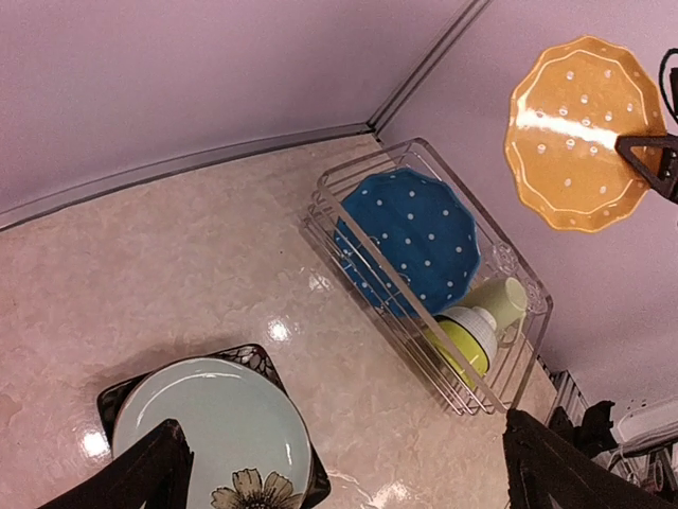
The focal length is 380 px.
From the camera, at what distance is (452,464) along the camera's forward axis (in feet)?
1.527

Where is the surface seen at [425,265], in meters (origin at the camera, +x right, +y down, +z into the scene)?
(0.110, 0.014, 0.477)

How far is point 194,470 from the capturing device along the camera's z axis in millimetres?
300

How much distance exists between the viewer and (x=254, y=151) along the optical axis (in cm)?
59.4

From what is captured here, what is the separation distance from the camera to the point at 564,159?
311mm

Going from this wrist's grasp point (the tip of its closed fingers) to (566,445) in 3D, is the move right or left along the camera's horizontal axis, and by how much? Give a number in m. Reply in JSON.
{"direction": "right", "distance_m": 0.052}

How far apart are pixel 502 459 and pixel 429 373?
209 mm

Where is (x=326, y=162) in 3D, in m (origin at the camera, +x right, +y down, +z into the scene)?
(-0.024, -0.166, 0.659)

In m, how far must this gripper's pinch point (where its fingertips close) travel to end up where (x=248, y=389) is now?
0.299

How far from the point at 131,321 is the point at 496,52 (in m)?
0.756

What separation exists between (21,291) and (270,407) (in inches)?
11.96

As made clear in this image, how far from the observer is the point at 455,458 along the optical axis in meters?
0.473

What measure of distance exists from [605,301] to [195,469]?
0.760 m

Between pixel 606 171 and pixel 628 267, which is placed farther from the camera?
pixel 628 267

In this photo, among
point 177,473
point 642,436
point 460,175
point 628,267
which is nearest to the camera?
point 177,473

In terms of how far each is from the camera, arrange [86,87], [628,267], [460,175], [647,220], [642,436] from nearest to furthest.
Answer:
[86,87] < [642,436] < [647,220] < [628,267] < [460,175]

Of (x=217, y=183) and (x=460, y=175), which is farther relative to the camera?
(x=460, y=175)

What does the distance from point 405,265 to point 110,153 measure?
16.39 inches

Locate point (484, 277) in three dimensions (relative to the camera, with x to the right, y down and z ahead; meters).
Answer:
(0.246, 0.038, 0.606)

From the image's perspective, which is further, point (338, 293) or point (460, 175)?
point (460, 175)

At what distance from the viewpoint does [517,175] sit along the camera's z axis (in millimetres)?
319

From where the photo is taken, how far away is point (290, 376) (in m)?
0.423

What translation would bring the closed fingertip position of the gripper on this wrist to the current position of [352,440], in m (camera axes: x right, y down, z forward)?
(0.013, 0.174, 0.323)

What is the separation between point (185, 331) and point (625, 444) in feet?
2.292

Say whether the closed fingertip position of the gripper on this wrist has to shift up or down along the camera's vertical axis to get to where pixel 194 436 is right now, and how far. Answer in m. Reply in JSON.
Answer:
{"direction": "down", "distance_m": 0.126}

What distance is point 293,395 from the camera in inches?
16.27

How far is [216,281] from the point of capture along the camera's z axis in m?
0.437
